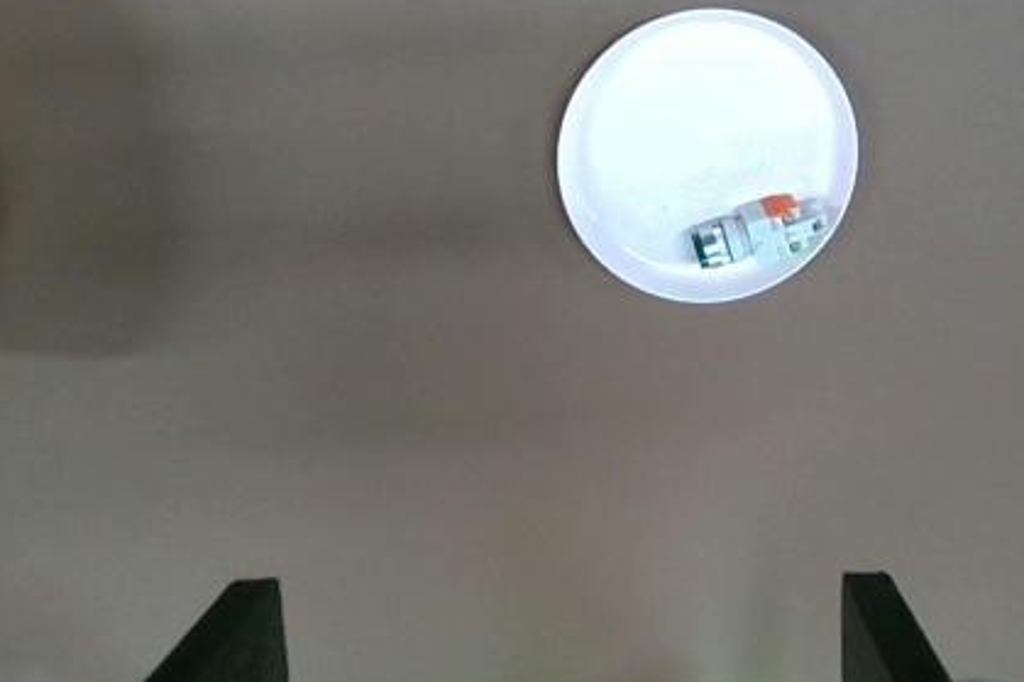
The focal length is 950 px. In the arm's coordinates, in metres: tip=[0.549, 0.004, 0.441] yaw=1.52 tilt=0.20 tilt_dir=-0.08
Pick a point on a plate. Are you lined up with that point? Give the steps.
Plate: pixel (709, 111)
Spot straight below the gripper: (603, 119)
Offset right in the picture ≈ 0.066 m
Offset up in the picture ≈ 0.003 m
Picture right, in the arm's axes = (cos(yaw), sin(yaw)) = (cos(1.52), sin(1.52)) = (0.051, 0.999)
Picture up, in the arm's axes = (-sin(yaw), cos(yaw)) = (-0.999, 0.051)
Move = offset right * picture right + offset up * picture up = 0.066 * (0.051, 0.999) + 0.003 * (-0.999, 0.051) = (0.000, 0.066) m
Target = tip + move = (0.549, 0.004) + (0.000, 0.066) = (0.549, 0.070) m
Length of the move = sqrt(0.000^2 + 0.066^2) = 0.066 m
Lined up (within 0.02 m)? 0.066 >= 0.02, so no
